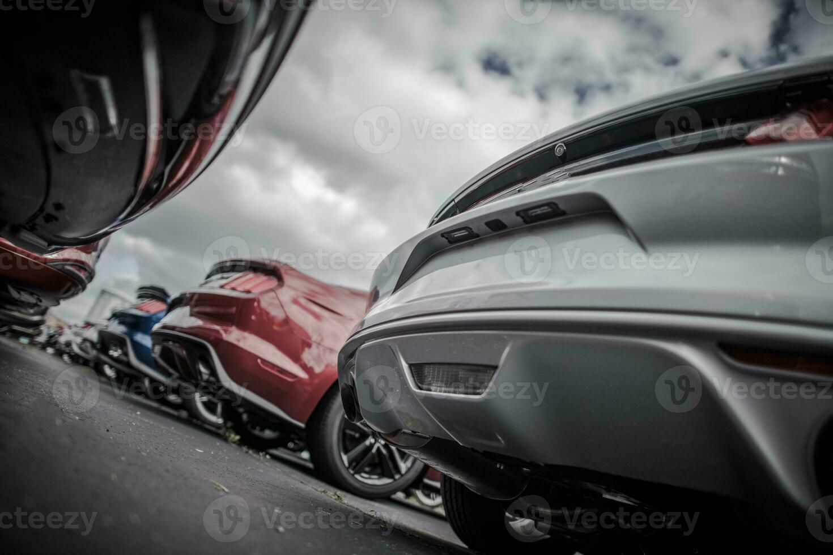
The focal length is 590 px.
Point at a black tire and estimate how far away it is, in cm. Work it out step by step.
Location: (335, 462)
Endpoints: (309, 421), (398, 491)
Size in the image = √((398 - 309)² + (491 - 421)²) = 113 px
True size ≈ 70.1 cm
Depth = focal length · true size / size in the image = 590 · 70.1 / 113 = 366.0 cm
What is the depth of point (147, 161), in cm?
189.4
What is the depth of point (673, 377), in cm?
162.4
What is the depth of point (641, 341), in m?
1.66
